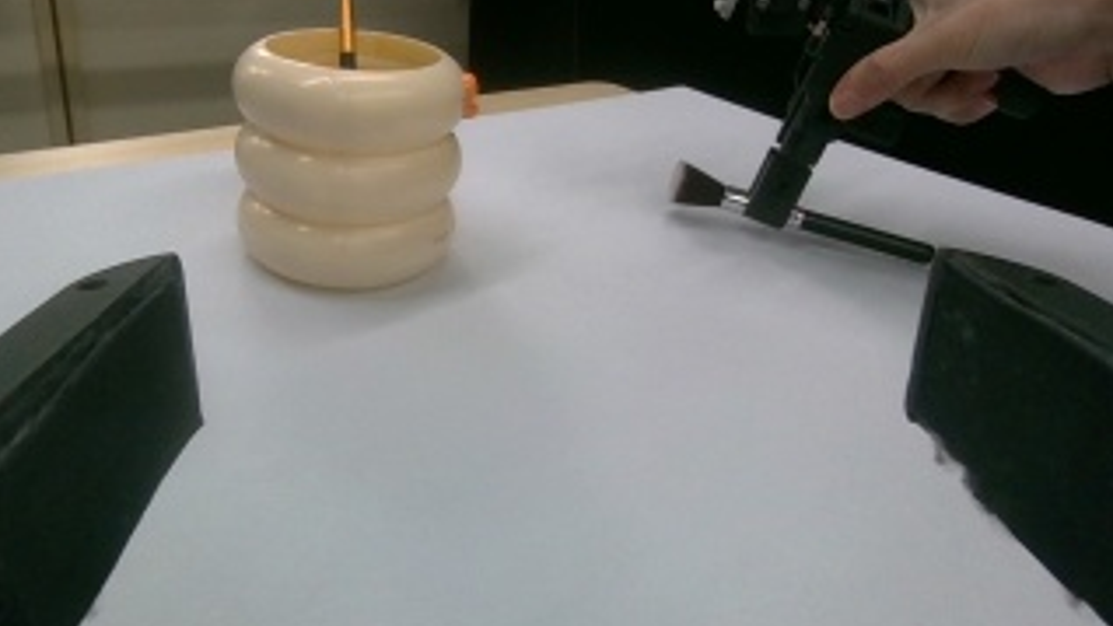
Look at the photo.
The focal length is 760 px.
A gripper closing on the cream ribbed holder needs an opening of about 10 cm.
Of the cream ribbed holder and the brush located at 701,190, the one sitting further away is the brush.
